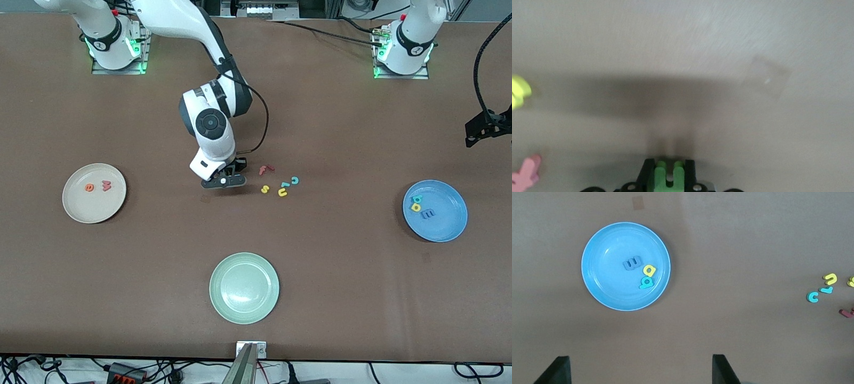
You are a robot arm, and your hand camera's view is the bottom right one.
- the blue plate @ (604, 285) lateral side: left
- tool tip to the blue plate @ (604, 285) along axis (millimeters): 392
